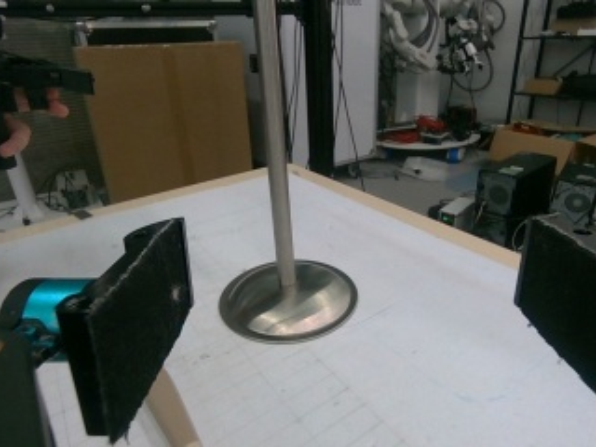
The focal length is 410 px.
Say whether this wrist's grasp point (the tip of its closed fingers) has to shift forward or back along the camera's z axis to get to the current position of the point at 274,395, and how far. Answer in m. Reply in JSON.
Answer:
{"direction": "forward", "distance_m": 0.206}

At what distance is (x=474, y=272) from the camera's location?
1.503 feet

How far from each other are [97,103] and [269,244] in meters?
1.69

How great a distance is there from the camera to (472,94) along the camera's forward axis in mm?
3535

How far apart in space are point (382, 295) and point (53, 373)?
31.8 centimetres

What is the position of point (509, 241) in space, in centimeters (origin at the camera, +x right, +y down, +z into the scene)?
(91.5, 7.7, 171.8)

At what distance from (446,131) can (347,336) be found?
299.3 centimetres

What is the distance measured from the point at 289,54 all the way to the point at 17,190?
5.102 ft

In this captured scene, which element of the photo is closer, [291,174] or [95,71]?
[291,174]

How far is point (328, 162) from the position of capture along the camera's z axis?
161.7 cm

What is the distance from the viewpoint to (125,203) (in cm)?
76.4

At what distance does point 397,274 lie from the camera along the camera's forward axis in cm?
46.6

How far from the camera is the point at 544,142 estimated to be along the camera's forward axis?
2305mm

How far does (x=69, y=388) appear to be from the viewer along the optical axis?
1.126ft

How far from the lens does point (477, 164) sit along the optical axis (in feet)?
9.60

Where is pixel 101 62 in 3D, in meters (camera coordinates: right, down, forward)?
(-0.878, -0.721, 1.829)

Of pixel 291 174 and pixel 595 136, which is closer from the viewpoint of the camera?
pixel 291 174

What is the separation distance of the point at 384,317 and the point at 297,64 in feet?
5.88

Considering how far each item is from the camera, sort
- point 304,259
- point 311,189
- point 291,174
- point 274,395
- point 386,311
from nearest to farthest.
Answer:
point 274,395
point 386,311
point 304,259
point 311,189
point 291,174

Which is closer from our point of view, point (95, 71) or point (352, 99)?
point (95, 71)

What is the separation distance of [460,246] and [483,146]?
3.11 metres

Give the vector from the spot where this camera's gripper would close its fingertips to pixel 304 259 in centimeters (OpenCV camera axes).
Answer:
(-0.4, 3.8, 38.8)

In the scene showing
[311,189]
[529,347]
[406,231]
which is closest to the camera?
[529,347]

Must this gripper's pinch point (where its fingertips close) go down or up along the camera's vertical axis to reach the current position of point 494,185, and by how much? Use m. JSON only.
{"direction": "up", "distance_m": 0.167}

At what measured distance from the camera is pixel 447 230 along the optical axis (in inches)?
22.60

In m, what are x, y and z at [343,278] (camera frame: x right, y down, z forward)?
(0.052, 0.062, 0.457)

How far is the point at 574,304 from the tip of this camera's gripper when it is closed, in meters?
0.06
